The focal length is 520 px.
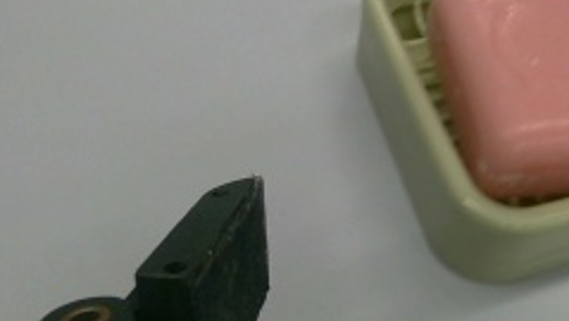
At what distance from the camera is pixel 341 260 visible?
162 millimetres

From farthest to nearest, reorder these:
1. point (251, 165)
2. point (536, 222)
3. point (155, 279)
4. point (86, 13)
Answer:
point (86, 13) → point (251, 165) → point (536, 222) → point (155, 279)

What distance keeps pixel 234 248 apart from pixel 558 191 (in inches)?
4.11

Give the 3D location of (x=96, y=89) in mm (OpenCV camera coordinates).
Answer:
(-72, -28, 215)

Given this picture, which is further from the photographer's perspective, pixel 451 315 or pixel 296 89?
pixel 296 89

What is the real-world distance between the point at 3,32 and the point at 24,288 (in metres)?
0.124

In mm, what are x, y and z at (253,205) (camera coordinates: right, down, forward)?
(-5, 8, 96)

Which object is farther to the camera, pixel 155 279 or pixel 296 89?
pixel 296 89

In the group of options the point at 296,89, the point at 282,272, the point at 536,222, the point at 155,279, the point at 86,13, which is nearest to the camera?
the point at 155,279

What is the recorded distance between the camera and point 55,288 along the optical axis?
6.52 inches

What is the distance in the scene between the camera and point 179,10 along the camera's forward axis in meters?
0.240

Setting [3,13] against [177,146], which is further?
[3,13]

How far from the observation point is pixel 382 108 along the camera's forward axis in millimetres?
189

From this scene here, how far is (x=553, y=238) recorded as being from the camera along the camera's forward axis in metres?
0.136

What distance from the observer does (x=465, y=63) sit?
15.3 centimetres

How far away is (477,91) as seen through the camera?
146 millimetres

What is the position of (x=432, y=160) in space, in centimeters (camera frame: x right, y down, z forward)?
(4.4, 0.0, 15.0)

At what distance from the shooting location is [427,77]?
0.597 ft

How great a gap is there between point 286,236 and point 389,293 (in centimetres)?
3.8

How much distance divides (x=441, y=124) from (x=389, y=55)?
0.112ft

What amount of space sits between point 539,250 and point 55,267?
147mm

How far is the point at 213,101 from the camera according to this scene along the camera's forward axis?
0.678 feet

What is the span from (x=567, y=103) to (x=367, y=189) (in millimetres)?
70
